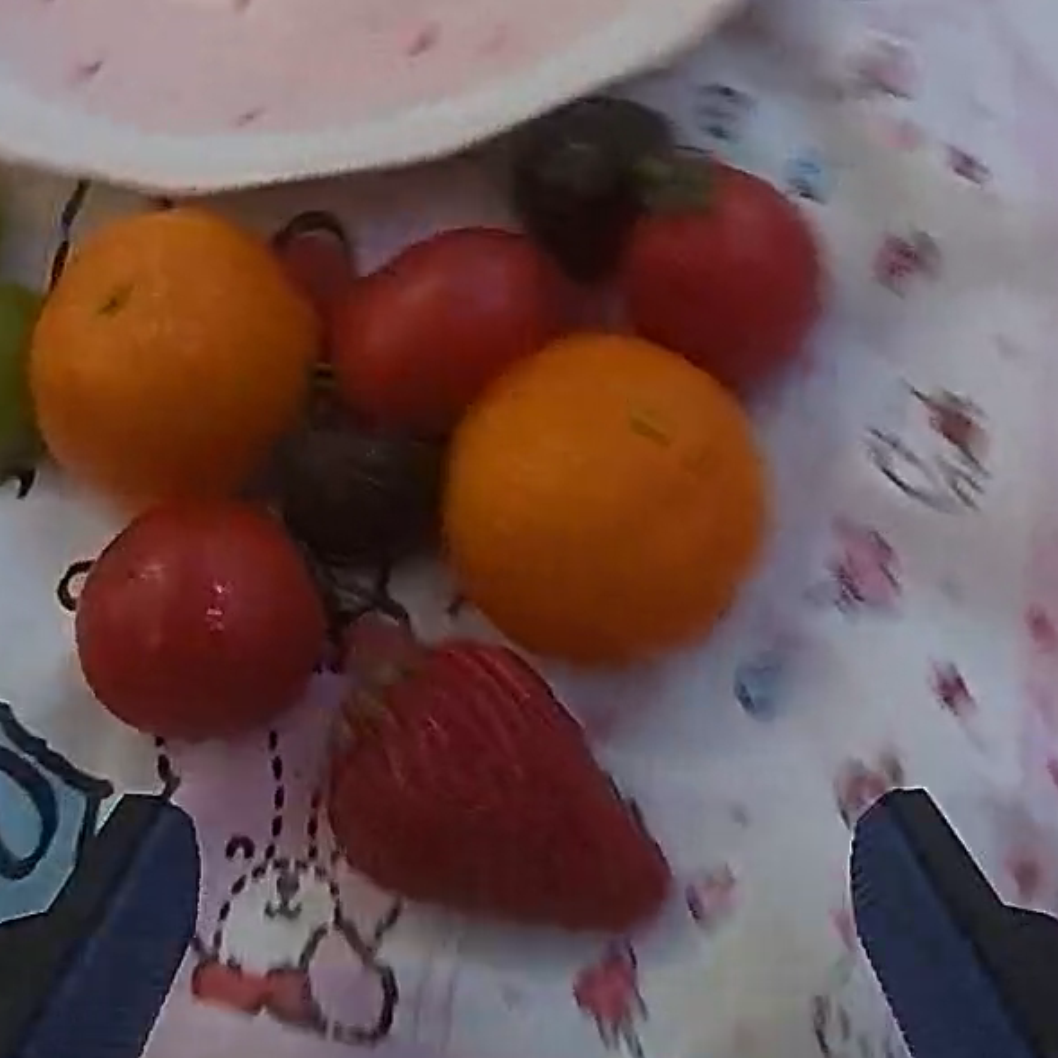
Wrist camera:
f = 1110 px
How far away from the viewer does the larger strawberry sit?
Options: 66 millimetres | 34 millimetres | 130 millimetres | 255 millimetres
130 millimetres
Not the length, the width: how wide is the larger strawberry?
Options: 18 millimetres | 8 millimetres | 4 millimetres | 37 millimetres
37 millimetres
